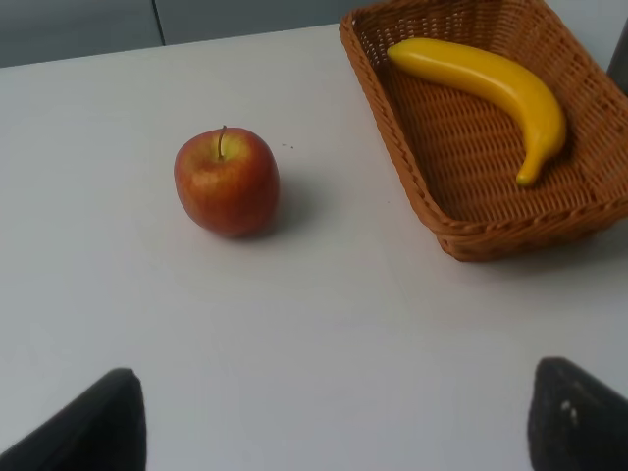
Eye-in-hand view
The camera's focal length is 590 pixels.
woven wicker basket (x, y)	(471, 236)
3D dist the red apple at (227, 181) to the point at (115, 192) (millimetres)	133
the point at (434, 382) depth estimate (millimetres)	386
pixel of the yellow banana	(491, 82)
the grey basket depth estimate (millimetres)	not found
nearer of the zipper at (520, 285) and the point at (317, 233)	zipper not found
